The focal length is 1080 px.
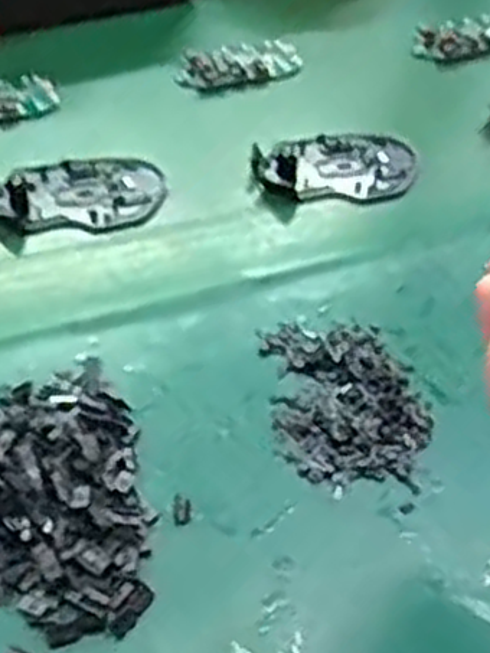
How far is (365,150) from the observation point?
2.522ft

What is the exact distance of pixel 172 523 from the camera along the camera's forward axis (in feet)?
1.709

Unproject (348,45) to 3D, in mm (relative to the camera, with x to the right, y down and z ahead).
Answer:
(81, -221, 860)

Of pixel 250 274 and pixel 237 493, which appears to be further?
pixel 250 274

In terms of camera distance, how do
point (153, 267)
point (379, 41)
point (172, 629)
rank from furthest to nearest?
point (379, 41), point (153, 267), point (172, 629)

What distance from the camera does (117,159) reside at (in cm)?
74.7

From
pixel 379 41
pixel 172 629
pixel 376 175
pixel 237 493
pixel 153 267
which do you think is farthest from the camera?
pixel 379 41

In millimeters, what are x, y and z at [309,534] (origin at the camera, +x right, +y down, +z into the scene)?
(32, 102, 525)

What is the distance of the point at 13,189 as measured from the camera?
2.324ft

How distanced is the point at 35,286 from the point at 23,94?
0.200 meters

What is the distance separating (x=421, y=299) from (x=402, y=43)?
12.04 inches

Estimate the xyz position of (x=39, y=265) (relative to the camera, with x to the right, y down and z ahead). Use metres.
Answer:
(-0.126, -0.037, 0.667)

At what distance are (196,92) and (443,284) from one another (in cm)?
26.5

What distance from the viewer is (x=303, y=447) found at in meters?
0.562

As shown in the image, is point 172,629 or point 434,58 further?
point 434,58

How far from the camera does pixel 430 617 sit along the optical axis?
501mm

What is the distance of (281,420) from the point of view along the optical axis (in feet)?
1.888

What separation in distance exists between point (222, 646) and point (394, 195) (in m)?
0.374

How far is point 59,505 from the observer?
507mm

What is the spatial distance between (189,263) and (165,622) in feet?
0.864

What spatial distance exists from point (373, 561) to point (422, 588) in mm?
27

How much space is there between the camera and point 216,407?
1.897 feet
